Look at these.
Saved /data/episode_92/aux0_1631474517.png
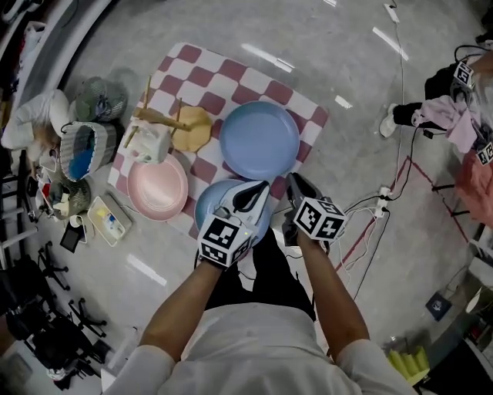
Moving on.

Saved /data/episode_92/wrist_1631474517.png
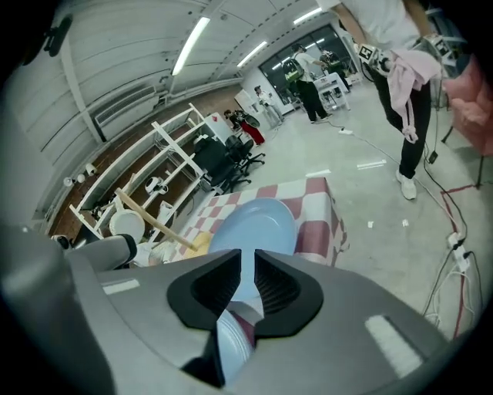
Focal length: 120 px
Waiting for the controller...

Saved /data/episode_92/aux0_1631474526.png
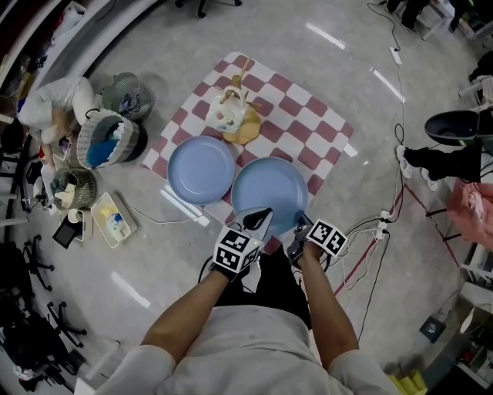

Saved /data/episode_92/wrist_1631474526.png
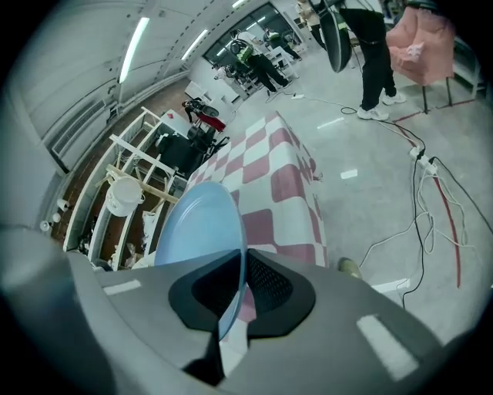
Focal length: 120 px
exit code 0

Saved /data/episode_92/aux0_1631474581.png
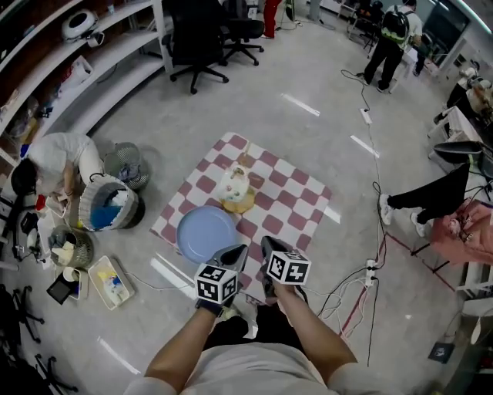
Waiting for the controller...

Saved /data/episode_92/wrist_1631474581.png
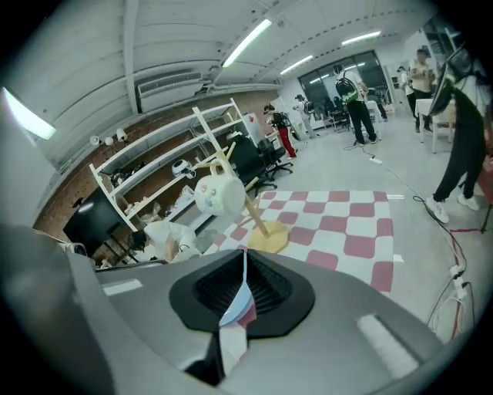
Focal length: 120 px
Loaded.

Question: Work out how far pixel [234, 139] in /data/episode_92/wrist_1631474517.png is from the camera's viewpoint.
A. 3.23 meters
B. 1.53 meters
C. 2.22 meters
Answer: C

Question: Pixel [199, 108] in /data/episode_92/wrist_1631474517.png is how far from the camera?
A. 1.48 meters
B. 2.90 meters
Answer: B

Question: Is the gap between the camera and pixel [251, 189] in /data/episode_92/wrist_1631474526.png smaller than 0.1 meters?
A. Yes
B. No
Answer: B

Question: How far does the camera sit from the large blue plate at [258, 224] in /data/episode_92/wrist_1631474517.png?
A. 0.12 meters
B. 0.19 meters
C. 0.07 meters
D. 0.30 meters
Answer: D

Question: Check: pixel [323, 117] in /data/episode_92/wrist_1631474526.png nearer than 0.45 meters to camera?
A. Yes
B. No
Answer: B

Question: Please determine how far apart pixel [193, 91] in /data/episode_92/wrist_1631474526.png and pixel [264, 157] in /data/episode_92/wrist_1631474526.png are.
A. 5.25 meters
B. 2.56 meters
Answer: A

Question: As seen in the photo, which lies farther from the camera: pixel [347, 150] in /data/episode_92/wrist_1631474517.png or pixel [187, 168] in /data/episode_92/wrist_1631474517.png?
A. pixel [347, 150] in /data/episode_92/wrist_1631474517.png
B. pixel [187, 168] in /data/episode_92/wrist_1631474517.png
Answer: B

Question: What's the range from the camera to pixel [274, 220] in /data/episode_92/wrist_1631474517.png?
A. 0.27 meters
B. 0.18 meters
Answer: A

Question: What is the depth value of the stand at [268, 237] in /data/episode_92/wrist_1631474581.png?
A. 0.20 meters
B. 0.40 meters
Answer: B

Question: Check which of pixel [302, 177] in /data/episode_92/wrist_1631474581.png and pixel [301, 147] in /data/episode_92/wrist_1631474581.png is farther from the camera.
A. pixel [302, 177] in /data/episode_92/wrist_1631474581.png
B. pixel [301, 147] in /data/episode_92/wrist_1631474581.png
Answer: B

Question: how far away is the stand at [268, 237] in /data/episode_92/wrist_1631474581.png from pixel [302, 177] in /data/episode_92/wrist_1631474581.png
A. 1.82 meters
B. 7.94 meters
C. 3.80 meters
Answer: A

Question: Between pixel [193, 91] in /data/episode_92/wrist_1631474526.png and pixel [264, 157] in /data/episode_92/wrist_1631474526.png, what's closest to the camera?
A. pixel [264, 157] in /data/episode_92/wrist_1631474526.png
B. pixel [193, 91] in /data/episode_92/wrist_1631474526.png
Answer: A

